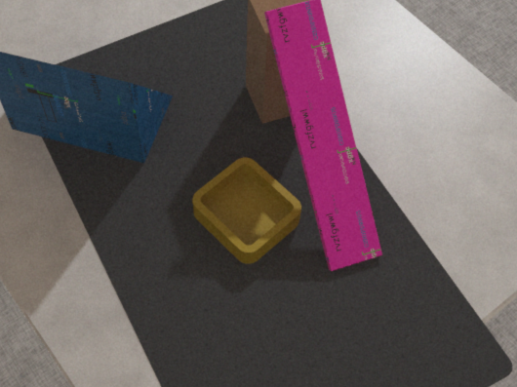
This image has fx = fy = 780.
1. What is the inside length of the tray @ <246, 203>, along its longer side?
2.7 in
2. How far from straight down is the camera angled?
30°
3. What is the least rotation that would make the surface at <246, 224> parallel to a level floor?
0°
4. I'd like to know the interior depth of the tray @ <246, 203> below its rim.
0.7 in
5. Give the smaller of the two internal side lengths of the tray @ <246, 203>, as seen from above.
2.4 in
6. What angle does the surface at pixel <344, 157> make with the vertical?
53°
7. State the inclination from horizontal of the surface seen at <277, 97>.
90°
